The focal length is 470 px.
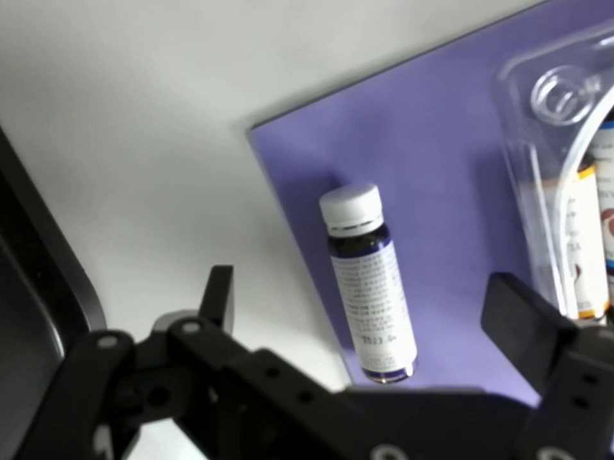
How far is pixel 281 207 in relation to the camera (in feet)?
0.614

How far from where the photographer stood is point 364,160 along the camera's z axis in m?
0.182

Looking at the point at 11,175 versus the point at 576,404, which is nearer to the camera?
the point at 576,404

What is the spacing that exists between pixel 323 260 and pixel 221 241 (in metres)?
0.043

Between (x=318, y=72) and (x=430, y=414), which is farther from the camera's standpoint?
(x=318, y=72)

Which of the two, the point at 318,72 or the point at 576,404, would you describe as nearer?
the point at 576,404

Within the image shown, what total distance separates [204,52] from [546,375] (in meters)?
0.151

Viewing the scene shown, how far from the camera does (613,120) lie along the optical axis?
6.25 inches

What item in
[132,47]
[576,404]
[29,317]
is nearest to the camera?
[576,404]

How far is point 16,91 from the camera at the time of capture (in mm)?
170

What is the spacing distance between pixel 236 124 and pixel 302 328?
9.1cm

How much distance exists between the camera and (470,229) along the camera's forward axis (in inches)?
7.57

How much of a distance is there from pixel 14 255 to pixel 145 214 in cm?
5.7

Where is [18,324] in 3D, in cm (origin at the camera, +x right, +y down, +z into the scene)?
(-11.8, 3.9, 18.4)

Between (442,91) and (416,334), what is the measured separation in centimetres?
9.9

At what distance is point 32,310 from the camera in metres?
0.190

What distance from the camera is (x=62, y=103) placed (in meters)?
0.172

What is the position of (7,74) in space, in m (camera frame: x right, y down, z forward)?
(-0.111, -0.058, 0.168)

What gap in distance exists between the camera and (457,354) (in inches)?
8.12

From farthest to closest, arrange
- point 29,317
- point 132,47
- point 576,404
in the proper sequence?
point 29,317
point 132,47
point 576,404

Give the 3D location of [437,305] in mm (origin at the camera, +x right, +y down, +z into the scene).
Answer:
(54, 31, 200)

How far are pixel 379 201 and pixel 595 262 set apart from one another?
0.257 feet

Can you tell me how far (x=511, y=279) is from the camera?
15.4 centimetres
